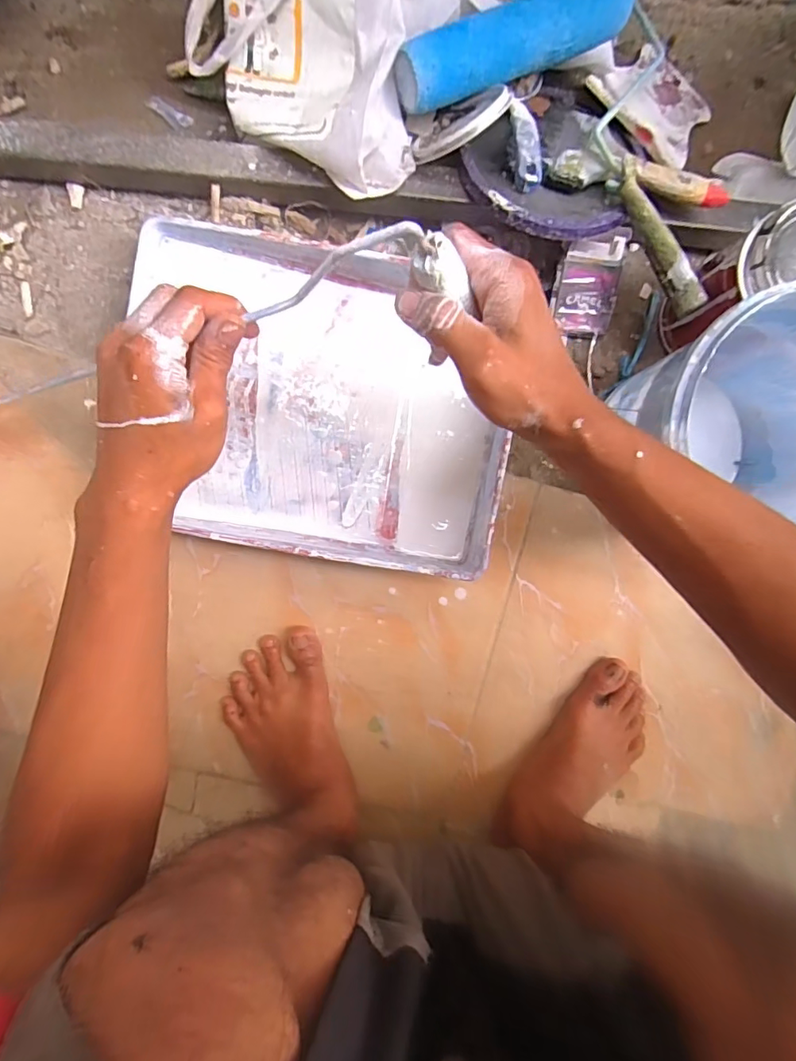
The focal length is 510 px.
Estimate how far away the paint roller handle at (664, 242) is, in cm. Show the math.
Edges: (622, 168), (695, 311)
Real size ≈ 14.3 cm
Size in the image = √((695 − 622)² + (311 − 168)²) = 161 px
Distance from the camera = focal length × real size / size in the image = 510 × 14.3 / 161 = 45.3 cm
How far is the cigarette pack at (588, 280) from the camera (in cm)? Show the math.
Edges: (596, 238), (575, 338)
Real size ≈ 10.4 cm
Size in the image = √((596 − 575)² + (338 − 238)²) = 102 px
Distance from the camera = focal length × real size / size in the image = 510 × 10.4 / 102 = 52.0 cm
